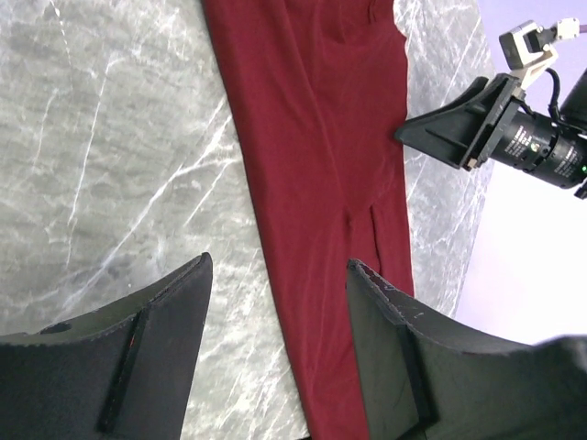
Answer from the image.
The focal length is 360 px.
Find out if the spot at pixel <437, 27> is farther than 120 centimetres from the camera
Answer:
Nope
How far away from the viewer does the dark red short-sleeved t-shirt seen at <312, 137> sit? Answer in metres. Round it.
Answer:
0.32 metres from the camera.
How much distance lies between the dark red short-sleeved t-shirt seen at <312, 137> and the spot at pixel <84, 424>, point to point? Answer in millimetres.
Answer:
Just about 285 millimetres.
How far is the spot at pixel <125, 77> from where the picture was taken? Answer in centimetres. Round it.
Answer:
I'd say 21 centimetres.
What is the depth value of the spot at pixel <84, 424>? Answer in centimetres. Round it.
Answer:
Maybe 7 centimetres.
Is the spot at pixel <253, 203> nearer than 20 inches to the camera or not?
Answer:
Yep
